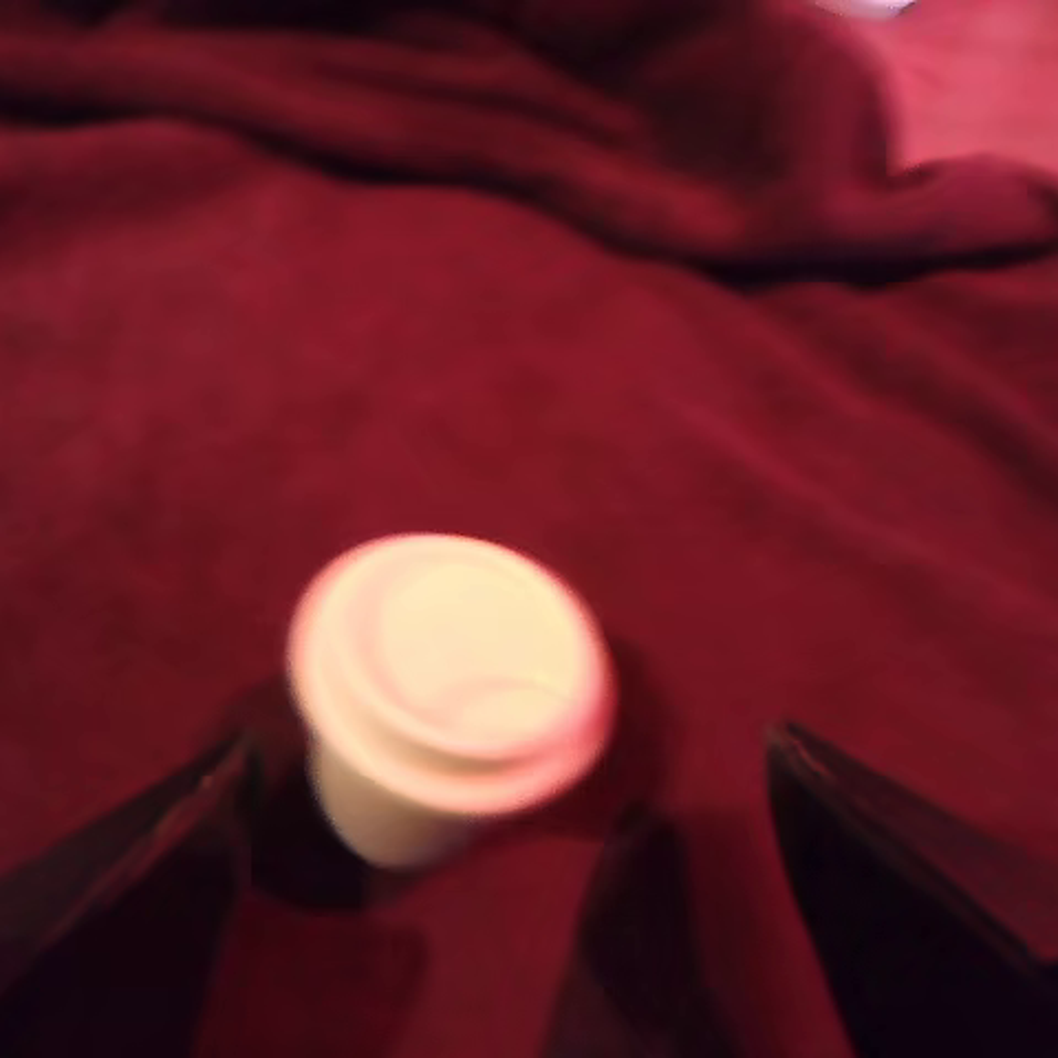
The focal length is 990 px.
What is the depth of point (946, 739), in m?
0.170
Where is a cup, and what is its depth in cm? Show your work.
Location: (446, 662)
Edge pixels: (413, 535), (486, 826)
Size in pixels = sqrt((486 - 413)^2 + (826 - 535)^2) = 300 px
Physical size: about 3.5 cm
Depth = focal length * physical size / size in pixels = 990 * 3.5 / 300 = 11.6 cm
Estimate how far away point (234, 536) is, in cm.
15.9
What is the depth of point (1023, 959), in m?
0.074
